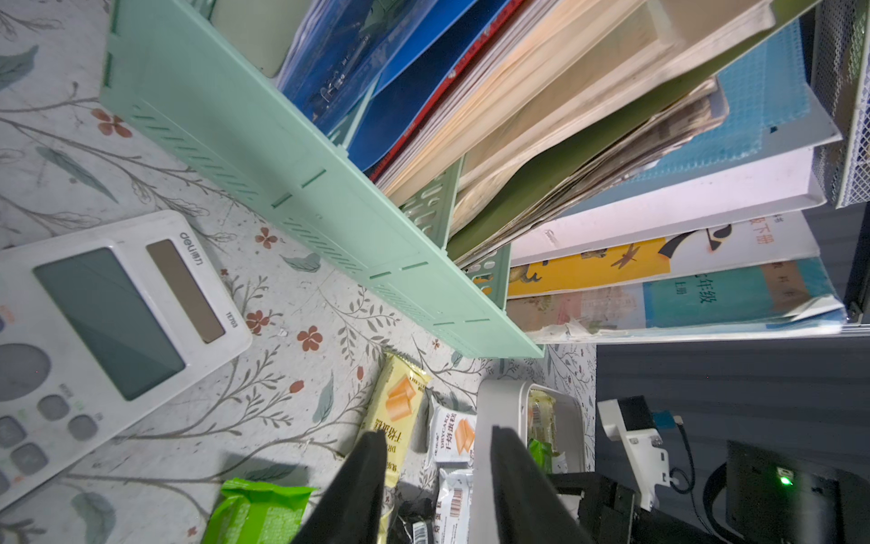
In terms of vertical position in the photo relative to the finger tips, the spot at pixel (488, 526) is further down.
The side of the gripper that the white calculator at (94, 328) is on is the left.
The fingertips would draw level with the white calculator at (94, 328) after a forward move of 4 cm.
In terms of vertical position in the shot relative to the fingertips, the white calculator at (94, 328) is further up.
